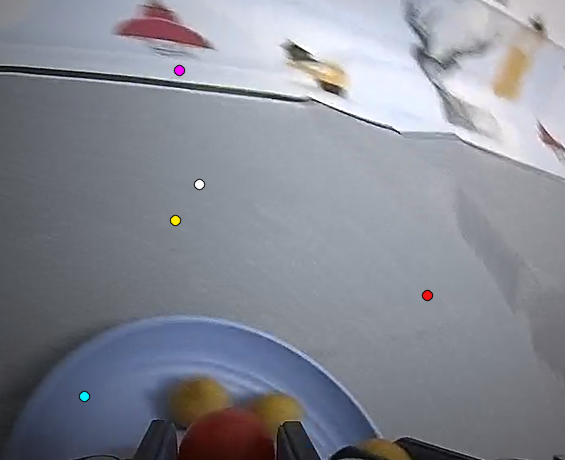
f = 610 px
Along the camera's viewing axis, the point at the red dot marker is 0.436 meters out.
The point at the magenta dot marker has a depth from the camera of 0.422 meters.
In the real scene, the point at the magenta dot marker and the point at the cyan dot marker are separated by 0.262 meters, point to point.
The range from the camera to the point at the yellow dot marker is 0.342 meters.
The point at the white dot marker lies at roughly 0.368 meters from the camera.
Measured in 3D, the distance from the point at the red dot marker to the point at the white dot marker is 0.187 meters.
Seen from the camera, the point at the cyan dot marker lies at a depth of 0.238 meters.
